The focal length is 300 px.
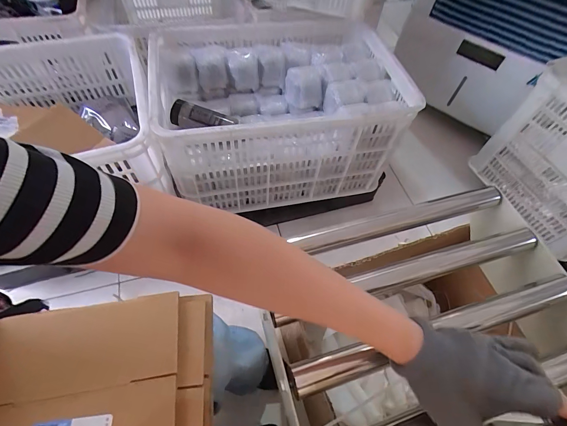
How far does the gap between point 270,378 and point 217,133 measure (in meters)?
0.588

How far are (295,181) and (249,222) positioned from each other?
21.63 inches

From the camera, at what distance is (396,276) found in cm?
35.0

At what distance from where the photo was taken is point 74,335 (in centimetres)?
34.1

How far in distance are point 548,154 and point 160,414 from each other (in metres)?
1.009

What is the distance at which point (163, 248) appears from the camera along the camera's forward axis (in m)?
0.219

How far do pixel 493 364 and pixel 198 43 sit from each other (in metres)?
0.907

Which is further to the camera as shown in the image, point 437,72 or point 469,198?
point 437,72

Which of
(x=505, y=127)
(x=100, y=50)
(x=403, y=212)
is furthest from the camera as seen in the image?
(x=505, y=127)

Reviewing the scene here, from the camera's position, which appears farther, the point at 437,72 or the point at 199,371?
the point at 437,72

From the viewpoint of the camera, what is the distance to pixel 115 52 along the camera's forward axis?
74.9 centimetres

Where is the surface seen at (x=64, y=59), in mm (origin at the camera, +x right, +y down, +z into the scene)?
(-539, -379, 736)

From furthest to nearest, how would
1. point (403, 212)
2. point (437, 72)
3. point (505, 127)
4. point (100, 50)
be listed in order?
point (437, 72)
point (505, 127)
point (100, 50)
point (403, 212)

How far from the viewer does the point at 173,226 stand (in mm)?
223

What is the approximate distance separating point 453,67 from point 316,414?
112.3 centimetres

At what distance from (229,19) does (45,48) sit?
50.7cm

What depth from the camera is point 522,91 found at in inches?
39.07

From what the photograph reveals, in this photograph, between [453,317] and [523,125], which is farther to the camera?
[523,125]

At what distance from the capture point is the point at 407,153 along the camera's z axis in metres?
1.018

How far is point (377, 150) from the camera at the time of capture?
0.753 metres

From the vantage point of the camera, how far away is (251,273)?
0.772ft

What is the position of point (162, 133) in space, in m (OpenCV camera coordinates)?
(-0.231, -0.152, 0.569)

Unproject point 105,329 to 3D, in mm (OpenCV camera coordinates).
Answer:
(-205, 134, 344)
